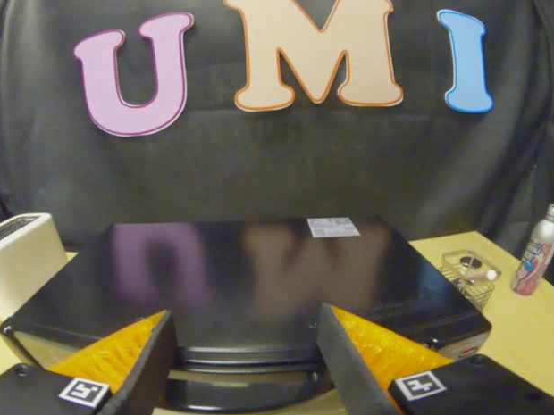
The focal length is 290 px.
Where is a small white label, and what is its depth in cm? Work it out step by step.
Location: (333, 227)
Edges: (309, 228), (355, 226)
Apparent span = sqrt((355 - 309)^2 + (228 - 226)^2) = 46 px
Real span: about 4.7 cm
Depth = focal length * real span / apparent span = 290 * 4.7 / 46 = 29.6 cm
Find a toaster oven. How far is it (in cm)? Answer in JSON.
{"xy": [245, 274], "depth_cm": 21.1}
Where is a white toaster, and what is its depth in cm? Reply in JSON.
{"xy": [11, 261], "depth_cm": 33.4}
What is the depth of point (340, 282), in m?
0.191
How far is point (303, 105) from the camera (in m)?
0.537
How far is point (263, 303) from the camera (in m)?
0.177
